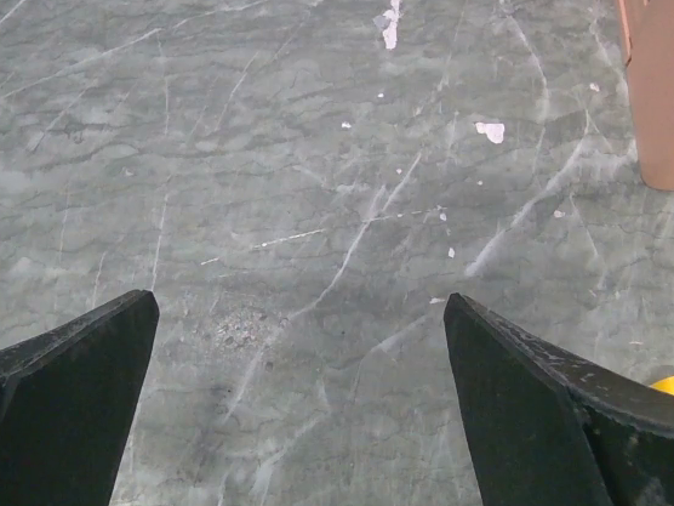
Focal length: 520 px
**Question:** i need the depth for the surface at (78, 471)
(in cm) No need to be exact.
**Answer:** It's 10 centimeters away.

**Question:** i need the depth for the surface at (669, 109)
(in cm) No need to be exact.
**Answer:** It's 20 centimeters away.

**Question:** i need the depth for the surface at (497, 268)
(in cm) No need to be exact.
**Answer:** It's 20 centimeters away.

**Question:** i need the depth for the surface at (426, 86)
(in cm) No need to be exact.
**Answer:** It's 24 centimeters away.

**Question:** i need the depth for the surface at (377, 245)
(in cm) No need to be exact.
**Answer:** It's 21 centimeters away.

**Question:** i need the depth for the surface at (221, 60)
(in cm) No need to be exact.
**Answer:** It's 25 centimeters away.

